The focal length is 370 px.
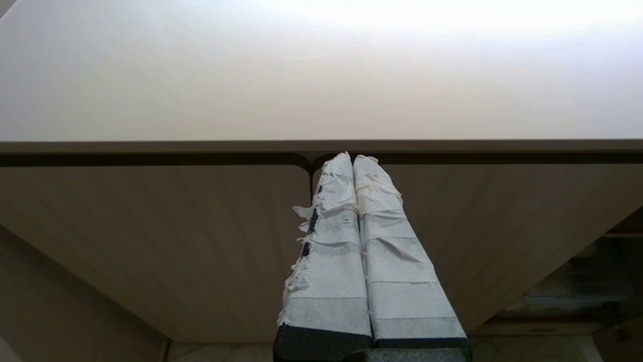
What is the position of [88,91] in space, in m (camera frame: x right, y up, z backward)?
(-0.245, 0.094, -0.387)

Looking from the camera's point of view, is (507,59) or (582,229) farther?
(582,229)

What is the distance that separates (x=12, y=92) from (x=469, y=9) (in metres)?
0.544

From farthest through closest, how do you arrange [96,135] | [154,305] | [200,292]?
[154,305] > [200,292] > [96,135]

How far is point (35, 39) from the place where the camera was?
444 millimetres

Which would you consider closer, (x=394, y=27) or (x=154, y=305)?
(x=394, y=27)

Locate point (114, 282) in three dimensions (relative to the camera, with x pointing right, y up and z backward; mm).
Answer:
(-368, -181, -644)

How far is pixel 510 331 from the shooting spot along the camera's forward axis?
3.429ft

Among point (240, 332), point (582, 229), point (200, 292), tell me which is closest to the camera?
point (582, 229)

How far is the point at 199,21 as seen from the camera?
1.518 feet

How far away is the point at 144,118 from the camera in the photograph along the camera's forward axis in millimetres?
363

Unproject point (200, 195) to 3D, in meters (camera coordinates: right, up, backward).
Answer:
(-0.136, -0.016, -0.412)

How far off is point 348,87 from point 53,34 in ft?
1.210

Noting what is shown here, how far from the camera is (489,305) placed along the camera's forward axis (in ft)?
2.485

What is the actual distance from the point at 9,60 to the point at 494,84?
21.35 inches

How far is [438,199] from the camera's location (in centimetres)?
42.4

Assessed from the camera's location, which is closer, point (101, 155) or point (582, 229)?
point (101, 155)

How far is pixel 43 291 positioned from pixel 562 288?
3.644ft

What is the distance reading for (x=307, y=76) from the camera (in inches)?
15.77

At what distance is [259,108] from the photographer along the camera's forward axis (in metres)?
0.370

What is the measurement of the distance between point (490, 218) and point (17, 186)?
0.554 m

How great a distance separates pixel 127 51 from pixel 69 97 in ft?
0.282

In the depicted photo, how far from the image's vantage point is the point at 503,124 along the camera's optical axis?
35.9cm
